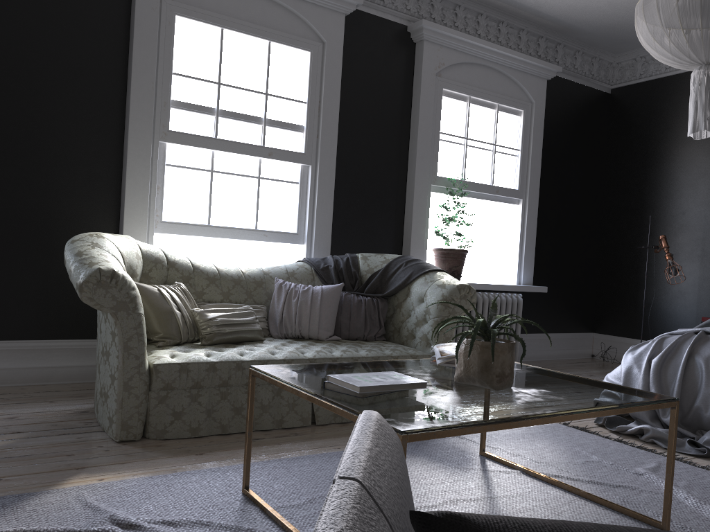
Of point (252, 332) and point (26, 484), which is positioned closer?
point (26, 484)

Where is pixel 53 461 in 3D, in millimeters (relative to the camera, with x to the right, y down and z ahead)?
(-1444, 878, 2940)

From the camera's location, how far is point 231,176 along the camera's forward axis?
524 cm

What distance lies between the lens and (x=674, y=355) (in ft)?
14.5

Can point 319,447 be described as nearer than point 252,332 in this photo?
Yes

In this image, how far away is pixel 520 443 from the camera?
3742mm

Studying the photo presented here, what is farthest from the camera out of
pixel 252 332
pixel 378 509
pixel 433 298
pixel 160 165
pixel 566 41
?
pixel 566 41

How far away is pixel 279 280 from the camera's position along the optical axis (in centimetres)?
472

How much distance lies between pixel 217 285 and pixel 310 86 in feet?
6.94

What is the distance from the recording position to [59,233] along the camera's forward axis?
457 cm

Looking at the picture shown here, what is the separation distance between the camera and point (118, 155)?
4767 mm

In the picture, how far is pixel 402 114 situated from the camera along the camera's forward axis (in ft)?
20.4

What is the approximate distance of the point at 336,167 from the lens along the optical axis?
583cm

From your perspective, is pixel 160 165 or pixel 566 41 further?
pixel 566 41

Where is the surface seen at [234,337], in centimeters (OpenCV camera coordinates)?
(-80, 39, 408)

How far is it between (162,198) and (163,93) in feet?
2.67

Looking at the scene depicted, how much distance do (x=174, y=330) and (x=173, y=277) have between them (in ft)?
1.91

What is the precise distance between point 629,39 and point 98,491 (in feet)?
24.3

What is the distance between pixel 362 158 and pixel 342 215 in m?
0.60

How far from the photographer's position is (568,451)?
364 cm

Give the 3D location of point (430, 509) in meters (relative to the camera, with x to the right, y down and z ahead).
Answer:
(0.32, 0.99, 2.63)

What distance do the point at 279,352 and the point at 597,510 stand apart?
2.03 metres

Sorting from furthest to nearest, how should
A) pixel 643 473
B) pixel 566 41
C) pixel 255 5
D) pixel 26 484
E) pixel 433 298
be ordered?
pixel 566 41 > pixel 255 5 > pixel 433 298 > pixel 643 473 > pixel 26 484
